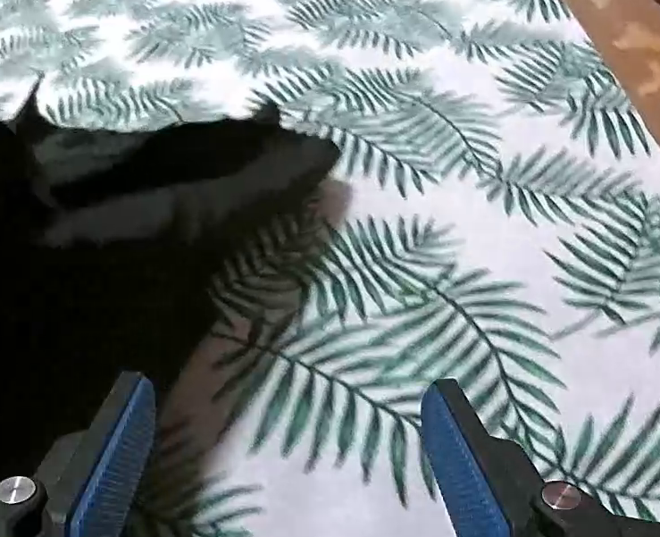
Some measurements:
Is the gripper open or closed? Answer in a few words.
It is open.
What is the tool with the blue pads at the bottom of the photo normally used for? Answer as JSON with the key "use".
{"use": "grasping and holding objects"}
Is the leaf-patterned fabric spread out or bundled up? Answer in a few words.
Spread out.
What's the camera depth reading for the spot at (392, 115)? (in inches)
Around 15.9 in.
